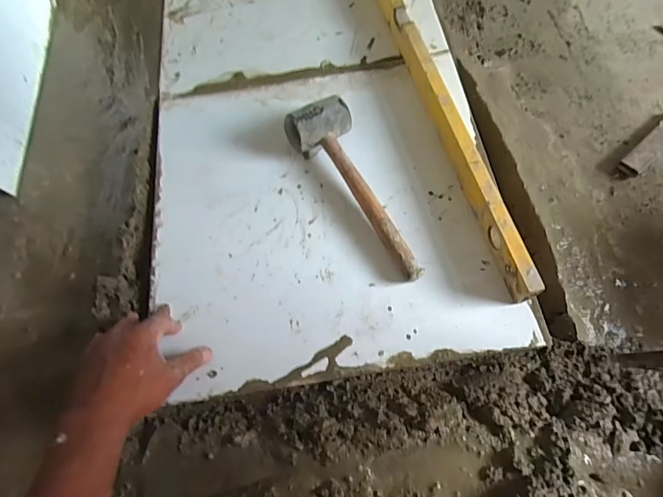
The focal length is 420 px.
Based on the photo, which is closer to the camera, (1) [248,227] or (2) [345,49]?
(1) [248,227]

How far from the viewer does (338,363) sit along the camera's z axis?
1.654 feet

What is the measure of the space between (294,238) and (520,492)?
0.393 metres

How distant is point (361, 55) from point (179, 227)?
0.415 m

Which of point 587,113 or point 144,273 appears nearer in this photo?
point 144,273

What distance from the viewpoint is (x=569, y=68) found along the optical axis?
70.9cm

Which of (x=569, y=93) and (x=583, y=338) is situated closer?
(x=583, y=338)

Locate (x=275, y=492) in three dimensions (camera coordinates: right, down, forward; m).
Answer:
(-0.059, 0.261, 0.447)

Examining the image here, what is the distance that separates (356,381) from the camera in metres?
0.518

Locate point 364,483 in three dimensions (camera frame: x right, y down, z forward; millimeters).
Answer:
(37, 254, 447)

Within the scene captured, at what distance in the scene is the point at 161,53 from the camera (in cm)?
74.2

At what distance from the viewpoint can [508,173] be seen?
1.939ft

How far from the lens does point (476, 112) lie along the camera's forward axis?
64.2 cm

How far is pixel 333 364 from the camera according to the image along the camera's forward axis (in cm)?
50.5

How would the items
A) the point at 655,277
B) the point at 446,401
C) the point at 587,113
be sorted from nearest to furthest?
1. the point at 446,401
2. the point at 655,277
3. the point at 587,113

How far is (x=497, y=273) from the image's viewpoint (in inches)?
20.92

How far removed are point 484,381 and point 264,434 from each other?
0.877ft

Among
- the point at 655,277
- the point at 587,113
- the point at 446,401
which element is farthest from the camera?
the point at 587,113

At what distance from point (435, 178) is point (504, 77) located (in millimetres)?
262

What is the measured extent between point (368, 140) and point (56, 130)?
0.539 meters

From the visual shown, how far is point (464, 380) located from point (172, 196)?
476 mm

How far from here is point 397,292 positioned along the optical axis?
532 mm

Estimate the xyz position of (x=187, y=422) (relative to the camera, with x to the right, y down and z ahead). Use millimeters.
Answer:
(-171, 208, 504)
